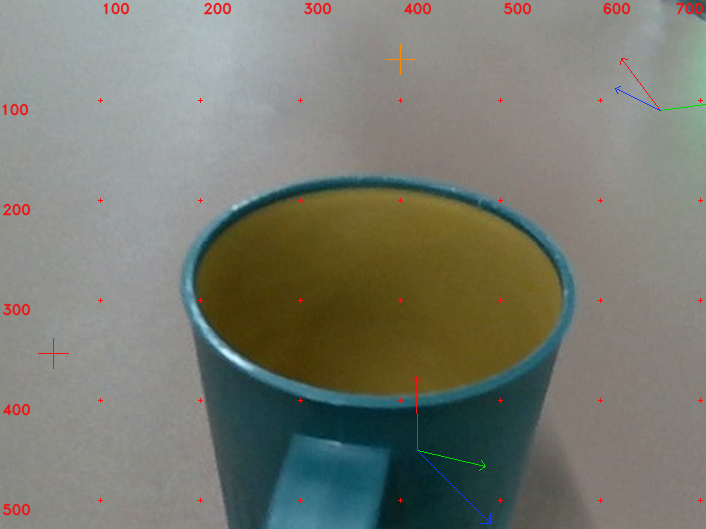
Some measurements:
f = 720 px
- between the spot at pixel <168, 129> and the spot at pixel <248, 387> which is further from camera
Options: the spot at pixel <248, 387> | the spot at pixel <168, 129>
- the spot at pixel <168, 129>
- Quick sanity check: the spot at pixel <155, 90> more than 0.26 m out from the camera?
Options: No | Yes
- Yes
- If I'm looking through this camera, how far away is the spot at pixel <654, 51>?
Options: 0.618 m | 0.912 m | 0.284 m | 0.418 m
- 0.618 m
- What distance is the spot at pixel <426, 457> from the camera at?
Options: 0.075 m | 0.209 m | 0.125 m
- 0.125 m
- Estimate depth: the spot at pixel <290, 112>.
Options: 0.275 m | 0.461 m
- 0.461 m
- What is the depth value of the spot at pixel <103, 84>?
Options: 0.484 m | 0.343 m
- 0.484 m
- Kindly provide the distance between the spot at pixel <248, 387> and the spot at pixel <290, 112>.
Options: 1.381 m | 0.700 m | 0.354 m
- 0.354 m
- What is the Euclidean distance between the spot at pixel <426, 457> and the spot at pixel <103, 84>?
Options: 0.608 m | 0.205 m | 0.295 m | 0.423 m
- 0.423 m
